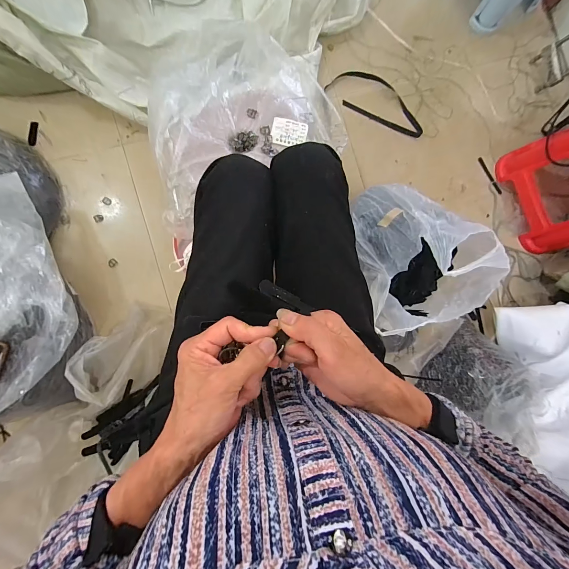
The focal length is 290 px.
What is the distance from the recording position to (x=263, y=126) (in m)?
0.607

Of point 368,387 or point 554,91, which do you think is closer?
point 368,387

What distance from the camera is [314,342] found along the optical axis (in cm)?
22.9

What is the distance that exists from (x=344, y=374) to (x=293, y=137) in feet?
1.759

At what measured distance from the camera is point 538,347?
732mm

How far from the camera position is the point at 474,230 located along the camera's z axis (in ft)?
1.744

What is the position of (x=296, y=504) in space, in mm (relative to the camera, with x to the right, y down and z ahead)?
(7, 126, 165)

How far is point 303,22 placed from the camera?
75.9 cm

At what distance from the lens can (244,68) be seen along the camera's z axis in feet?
2.115

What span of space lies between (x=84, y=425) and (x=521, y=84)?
155.3cm

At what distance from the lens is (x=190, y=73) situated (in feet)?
2.104

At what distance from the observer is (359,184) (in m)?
0.812

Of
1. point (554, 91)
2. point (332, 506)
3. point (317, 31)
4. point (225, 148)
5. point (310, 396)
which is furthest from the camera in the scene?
point (554, 91)

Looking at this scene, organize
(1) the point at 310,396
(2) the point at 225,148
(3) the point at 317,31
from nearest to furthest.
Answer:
(1) the point at 310,396 < (2) the point at 225,148 < (3) the point at 317,31

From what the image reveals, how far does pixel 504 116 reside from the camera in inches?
34.79

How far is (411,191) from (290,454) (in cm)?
64.3

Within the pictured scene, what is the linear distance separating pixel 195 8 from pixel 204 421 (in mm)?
899

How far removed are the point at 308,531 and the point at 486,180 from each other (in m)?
1.035

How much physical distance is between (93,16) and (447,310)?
0.990m

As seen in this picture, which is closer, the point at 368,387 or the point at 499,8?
the point at 368,387

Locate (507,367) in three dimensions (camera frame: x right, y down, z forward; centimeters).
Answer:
(53.4, 20.0, 69.0)

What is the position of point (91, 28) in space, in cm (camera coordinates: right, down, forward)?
(-42.9, -56.7, 64.0)

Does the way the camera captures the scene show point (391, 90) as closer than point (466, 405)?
No
